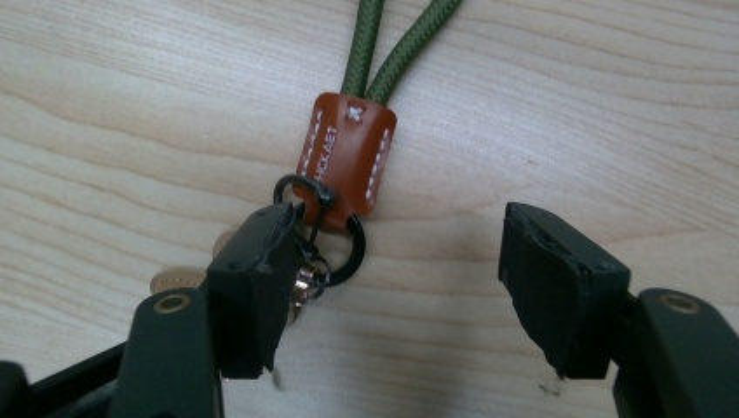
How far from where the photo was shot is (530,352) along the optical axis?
0.121 meters

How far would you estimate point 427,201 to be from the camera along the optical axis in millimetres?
120

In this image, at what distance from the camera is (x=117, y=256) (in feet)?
0.408

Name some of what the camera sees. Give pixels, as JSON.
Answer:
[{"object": "green cord keychain", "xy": [363, 44]}, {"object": "black ring", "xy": [344, 253]}]

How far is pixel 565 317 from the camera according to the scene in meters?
0.071

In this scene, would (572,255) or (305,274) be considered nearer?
(572,255)

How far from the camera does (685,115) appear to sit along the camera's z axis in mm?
116

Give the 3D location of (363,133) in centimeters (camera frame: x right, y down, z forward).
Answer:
(-0.2, -2.1, 10.8)

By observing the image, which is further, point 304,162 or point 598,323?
point 304,162

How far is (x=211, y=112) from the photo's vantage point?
0.121 meters

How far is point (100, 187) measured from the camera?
124 millimetres

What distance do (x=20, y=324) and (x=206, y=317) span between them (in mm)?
112

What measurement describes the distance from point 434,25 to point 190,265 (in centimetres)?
10.8

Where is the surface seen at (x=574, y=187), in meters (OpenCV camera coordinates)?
(0.064, -0.007, 0.118)

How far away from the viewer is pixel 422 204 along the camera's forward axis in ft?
0.394

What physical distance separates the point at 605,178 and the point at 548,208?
0.79 inches
